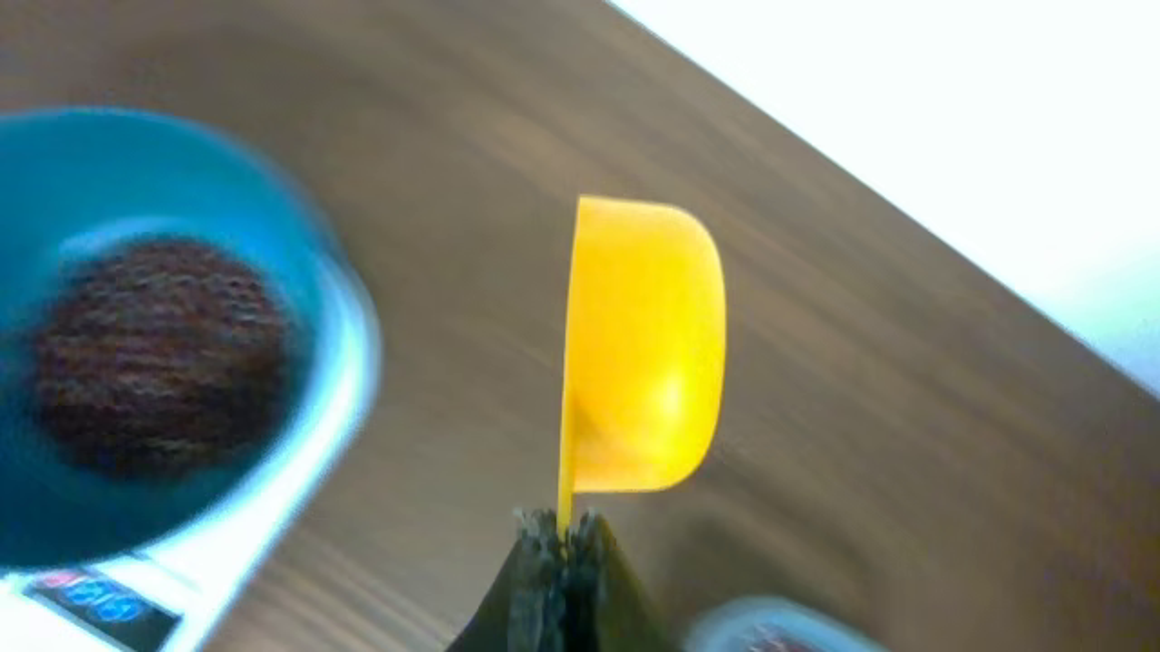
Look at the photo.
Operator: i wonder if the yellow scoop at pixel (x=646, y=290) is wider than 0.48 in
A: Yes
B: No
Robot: A
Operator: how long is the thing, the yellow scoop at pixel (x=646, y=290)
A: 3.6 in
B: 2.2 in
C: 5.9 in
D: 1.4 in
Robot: B
